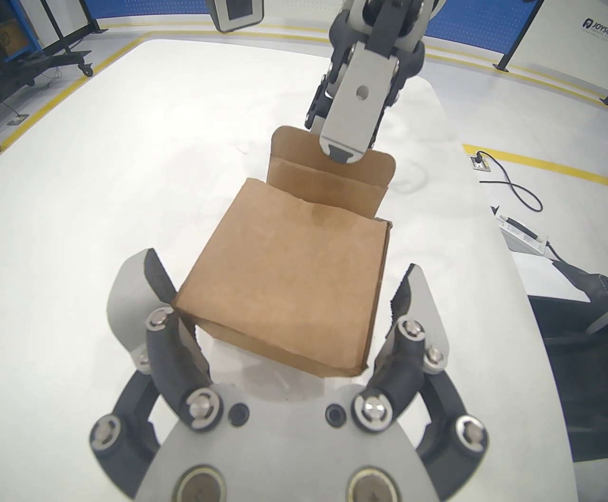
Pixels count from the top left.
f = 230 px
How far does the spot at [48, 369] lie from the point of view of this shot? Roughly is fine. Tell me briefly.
140mm from the camera.
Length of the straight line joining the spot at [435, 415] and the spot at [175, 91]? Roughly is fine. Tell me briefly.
Just about 459mm.
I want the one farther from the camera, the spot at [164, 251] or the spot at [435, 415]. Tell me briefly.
It would be the spot at [164, 251].
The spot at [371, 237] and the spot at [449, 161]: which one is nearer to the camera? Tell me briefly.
The spot at [371, 237].
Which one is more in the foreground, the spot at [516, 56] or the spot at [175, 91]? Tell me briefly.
The spot at [175, 91].
